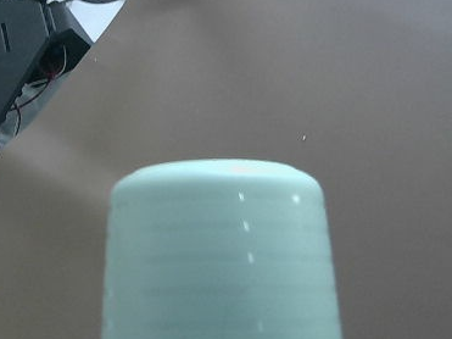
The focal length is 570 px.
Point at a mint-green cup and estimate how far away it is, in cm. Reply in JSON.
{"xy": [221, 289], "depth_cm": 10.9}
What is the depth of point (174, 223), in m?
0.115
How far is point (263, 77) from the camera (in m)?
0.566
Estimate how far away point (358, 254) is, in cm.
46.8
